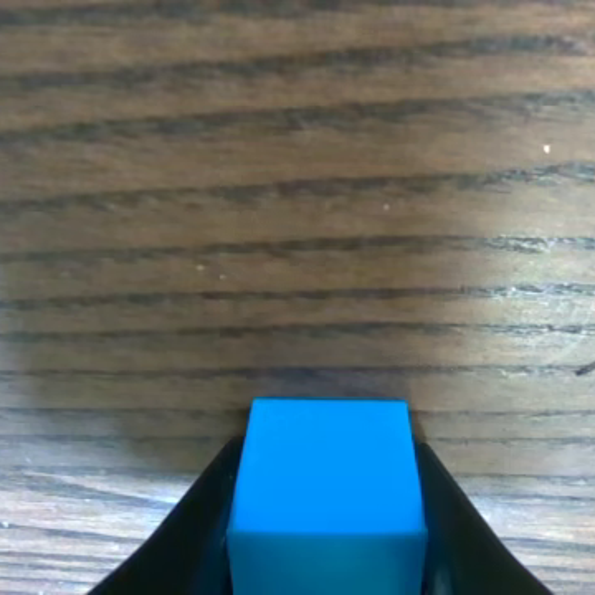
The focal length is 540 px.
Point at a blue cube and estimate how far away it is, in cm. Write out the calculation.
Pixel: (328, 536)
Edge pixels: (235, 496), (420, 496)
Size in pixels = 420 - 235 = 185 px
Actual size ≈ 2.5 cm
Depth = focal length * actual size / size in pixels = 540 * 2.5 / 185 = 7.3 cm
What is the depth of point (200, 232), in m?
0.079
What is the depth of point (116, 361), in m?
0.090
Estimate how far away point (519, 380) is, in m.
0.091
